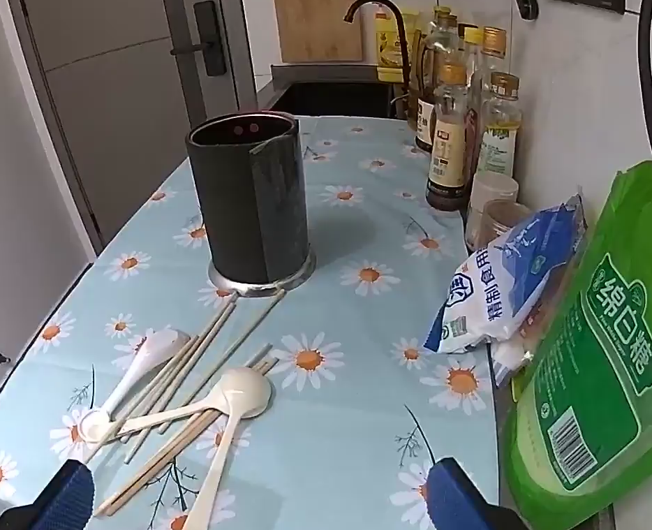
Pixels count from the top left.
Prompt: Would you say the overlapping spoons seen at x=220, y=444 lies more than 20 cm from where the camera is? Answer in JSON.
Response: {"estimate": true}

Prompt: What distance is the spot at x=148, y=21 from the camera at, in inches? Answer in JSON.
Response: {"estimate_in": 49.0}

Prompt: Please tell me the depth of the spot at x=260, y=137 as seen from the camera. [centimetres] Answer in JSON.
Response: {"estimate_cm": 43.9}

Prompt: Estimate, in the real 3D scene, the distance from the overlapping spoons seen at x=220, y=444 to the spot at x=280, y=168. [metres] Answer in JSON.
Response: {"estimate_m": 0.237}

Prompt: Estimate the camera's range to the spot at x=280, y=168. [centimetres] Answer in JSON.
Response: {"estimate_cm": 37.4}

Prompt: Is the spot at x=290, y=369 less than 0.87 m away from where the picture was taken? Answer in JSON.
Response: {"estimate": true}

